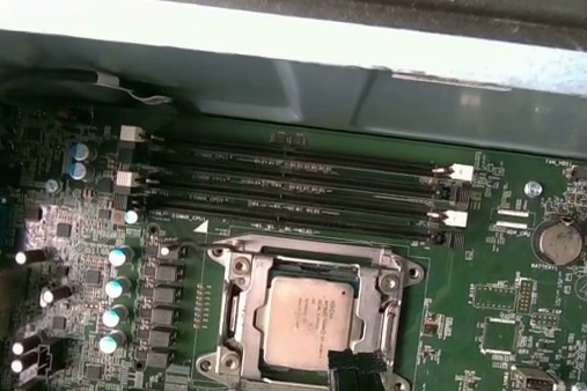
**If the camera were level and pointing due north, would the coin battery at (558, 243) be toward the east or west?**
east

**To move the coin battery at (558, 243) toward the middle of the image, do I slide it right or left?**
left

